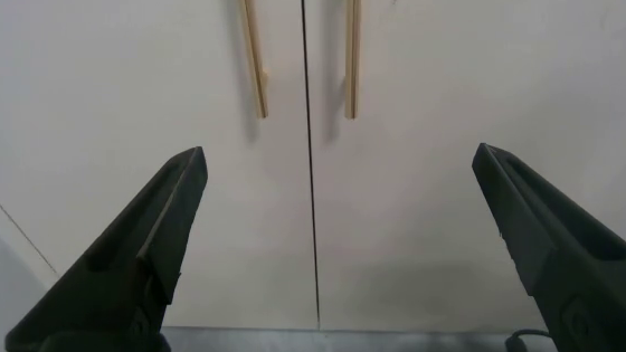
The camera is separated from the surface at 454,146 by 0.37 metres.
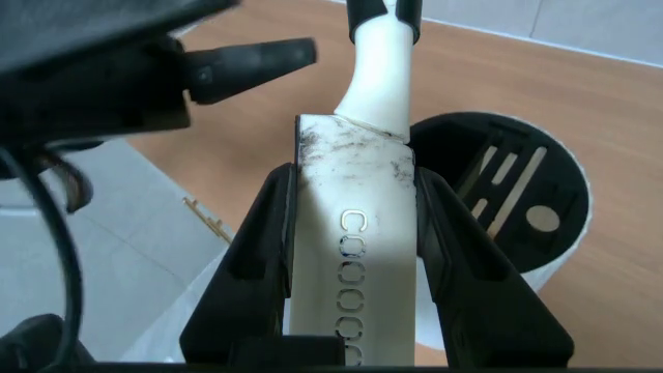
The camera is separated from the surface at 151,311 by 1.25 metres.
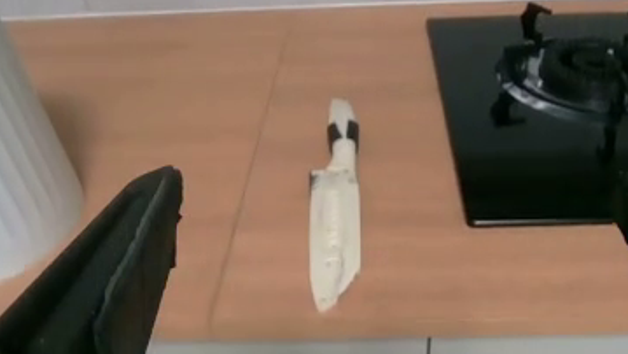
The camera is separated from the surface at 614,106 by 0.52 metres.
